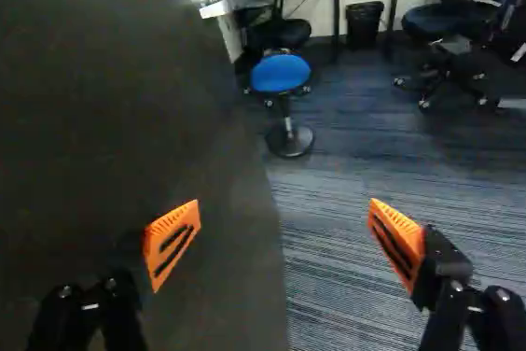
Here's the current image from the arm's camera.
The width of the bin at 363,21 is 0.32 metres.
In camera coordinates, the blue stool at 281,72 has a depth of 1.14 metres.
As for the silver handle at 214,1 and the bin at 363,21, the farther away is the bin.
